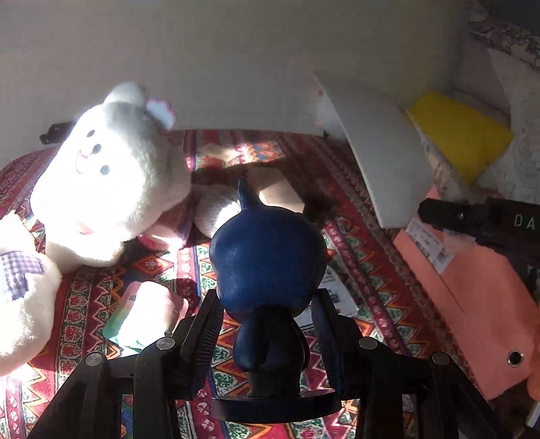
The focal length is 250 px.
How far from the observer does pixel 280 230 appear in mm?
99

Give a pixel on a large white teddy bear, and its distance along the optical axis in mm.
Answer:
(101, 189), 179 mm

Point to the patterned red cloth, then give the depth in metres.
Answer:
(354, 203), 0.427 metres

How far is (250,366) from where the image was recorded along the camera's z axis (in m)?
0.07

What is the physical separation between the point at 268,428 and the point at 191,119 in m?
0.68

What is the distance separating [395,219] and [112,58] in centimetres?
74.0

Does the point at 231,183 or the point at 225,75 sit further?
the point at 225,75

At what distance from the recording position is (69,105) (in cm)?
46.4

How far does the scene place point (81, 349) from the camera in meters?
0.17

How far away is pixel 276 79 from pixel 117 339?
67.5 centimetres

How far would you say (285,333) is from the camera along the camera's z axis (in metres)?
0.08

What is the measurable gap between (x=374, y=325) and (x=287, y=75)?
636 mm

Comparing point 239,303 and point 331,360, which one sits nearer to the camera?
point 331,360

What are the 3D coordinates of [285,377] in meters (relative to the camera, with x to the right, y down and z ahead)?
(0.005, 0.049, 0.073)

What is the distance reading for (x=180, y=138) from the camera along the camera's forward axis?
0.51m

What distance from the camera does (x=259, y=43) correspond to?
0.52 metres

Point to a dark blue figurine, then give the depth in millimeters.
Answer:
(267,257), 95 millimeters

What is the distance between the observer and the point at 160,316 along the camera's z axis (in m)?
0.22

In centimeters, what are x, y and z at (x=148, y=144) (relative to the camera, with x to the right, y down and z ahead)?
(-10.3, -7.2, 18.9)

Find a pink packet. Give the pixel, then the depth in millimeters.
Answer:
(145, 314), 216 millimeters

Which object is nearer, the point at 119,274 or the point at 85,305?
the point at 85,305
